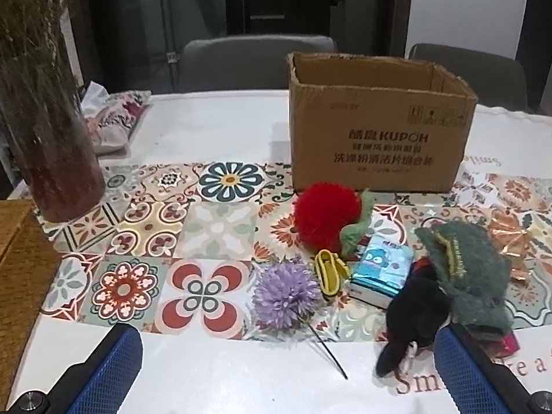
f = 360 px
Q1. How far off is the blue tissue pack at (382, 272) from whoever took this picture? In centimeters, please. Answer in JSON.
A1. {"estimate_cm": 34.0}

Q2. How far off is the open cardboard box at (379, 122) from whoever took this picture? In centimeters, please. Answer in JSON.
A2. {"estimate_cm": 39.7}

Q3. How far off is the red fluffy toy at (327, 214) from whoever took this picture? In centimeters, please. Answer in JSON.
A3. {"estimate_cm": 35.7}

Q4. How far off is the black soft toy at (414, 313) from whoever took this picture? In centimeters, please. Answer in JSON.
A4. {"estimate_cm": 27.3}

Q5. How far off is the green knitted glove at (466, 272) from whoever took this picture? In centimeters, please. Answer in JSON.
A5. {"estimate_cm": 27.8}

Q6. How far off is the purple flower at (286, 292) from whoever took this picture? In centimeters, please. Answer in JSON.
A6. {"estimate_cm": 29.5}

